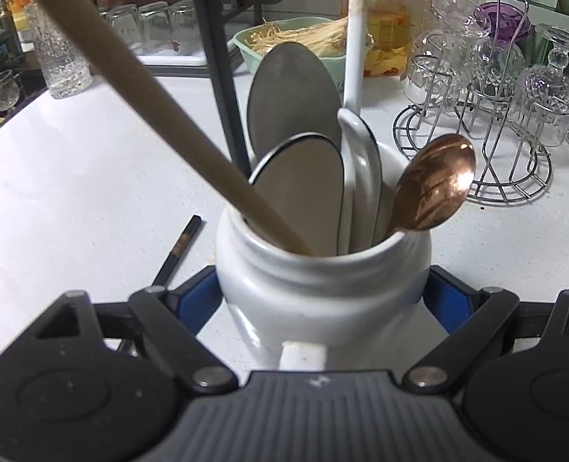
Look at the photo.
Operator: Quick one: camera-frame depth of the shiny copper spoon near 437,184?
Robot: It's 91 millimeters away.
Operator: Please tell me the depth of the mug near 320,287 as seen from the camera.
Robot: Roughly 98 millimeters from the viewpoint.
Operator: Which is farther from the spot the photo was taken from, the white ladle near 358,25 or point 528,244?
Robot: Farther: point 528,244
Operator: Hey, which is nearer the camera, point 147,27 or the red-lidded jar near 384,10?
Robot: The red-lidded jar near 384,10 is the nearer one.
